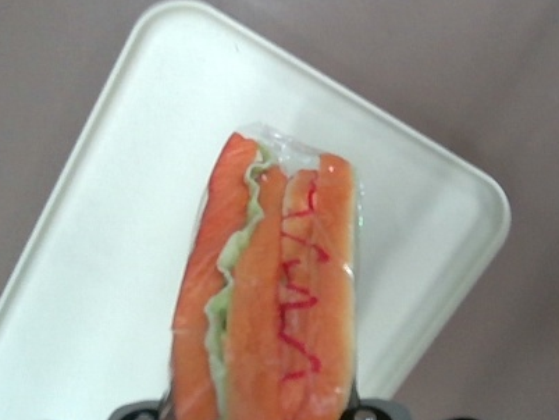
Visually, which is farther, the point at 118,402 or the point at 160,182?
the point at 118,402

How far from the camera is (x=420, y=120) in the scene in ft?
1.112

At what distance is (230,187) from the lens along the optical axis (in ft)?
0.589

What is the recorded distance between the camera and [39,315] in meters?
0.385

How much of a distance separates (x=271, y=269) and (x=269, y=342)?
0.023m

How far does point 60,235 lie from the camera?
367 millimetres

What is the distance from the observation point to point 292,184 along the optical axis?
178 millimetres

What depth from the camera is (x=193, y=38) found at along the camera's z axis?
323mm

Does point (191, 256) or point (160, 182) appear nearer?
point (191, 256)

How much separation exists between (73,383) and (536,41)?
39.5 centimetres

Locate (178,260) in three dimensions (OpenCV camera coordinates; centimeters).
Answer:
(-6.8, 3.4, 37.1)

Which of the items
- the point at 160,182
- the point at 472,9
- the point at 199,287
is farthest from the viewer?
the point at 160,182

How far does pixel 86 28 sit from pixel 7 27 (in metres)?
0.048

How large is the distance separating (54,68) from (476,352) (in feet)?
1.141

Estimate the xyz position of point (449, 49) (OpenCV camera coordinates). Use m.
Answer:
(0.106, -0.100, 0.325)

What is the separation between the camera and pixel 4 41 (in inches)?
13.01

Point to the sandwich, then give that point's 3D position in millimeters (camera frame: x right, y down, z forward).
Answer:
[264, 312], at (-4, 26, 140)

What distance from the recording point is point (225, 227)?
16.6 centimetres

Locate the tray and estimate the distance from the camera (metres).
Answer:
[89,284], 0.377 metres
